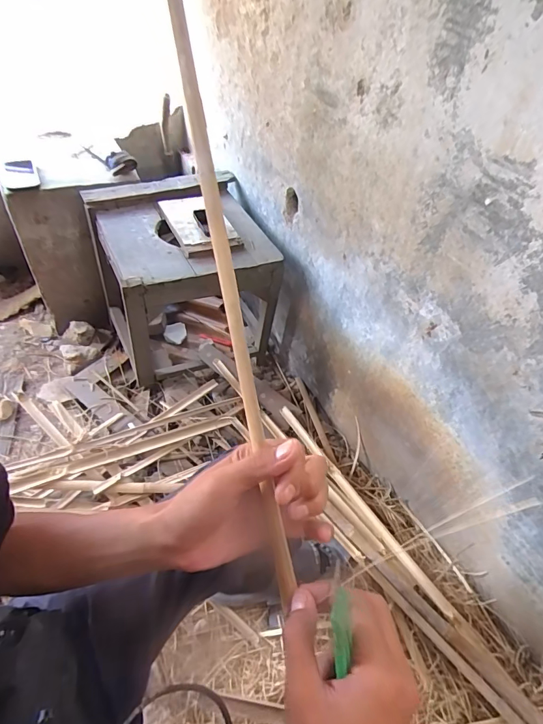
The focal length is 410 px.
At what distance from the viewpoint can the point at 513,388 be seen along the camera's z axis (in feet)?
2.24

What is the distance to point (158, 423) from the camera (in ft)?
3.64

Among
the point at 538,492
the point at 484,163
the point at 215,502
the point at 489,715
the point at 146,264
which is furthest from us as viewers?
the point at 146,264

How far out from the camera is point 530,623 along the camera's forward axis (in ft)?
2.70

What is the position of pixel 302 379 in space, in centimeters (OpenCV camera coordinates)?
(10.3, 5.8, 134.3)

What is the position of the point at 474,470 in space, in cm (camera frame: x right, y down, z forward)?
(40.4, 21.7, 81.6)

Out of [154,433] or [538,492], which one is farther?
[154,433]

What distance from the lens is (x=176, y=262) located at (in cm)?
102.7

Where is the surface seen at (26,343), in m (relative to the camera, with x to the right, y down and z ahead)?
(-0.793, -0.059, 1.326)

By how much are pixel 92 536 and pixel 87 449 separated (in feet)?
2.40

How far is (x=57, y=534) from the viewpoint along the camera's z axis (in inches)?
14.78

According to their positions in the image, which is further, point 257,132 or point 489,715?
point 257,132

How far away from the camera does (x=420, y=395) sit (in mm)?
879

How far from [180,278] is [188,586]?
695 millimetres

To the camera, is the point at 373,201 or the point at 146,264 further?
the point at 146,264

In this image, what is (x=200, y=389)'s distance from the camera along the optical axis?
3.957 ft

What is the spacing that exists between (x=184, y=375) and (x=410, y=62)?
0.95 m

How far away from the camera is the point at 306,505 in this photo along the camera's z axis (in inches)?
12.46

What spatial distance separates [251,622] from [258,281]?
0.81 m

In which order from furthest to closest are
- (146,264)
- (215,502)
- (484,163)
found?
(146,264) → (484,163) → (215,502)

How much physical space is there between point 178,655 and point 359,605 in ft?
2.33

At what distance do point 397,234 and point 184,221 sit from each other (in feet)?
1.93

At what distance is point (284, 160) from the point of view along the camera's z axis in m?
1.05
